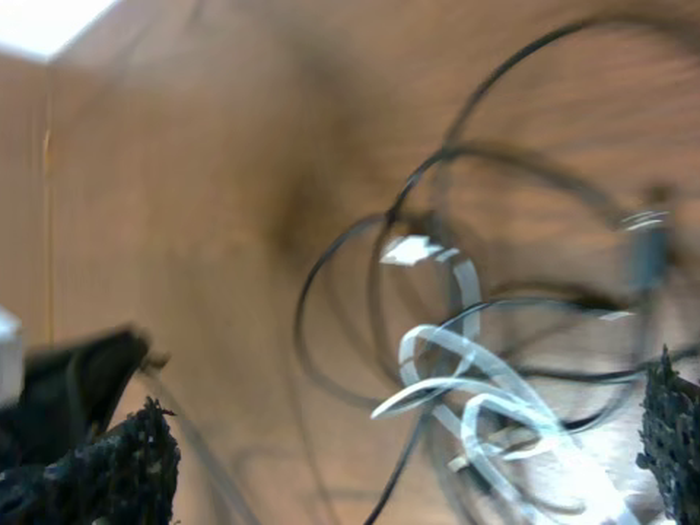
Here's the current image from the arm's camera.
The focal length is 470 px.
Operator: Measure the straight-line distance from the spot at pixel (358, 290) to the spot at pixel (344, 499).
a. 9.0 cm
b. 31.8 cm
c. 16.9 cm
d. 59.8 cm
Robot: c. 16.9 cm
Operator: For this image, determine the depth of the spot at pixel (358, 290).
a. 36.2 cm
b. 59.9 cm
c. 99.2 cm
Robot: a. 36.2 cm
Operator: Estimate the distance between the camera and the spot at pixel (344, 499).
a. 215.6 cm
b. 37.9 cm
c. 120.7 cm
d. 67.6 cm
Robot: b. 37.9 cm
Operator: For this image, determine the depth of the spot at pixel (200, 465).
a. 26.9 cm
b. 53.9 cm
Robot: b. 53.9 cm
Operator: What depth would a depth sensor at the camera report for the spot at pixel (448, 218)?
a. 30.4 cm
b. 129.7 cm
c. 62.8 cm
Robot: a. 30.4 cm
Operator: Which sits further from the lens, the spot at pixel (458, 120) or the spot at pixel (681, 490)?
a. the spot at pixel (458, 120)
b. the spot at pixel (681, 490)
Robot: a. the spot at pixel (458, 120)
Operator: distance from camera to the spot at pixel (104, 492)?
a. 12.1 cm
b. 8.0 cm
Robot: b. 8.0 cm
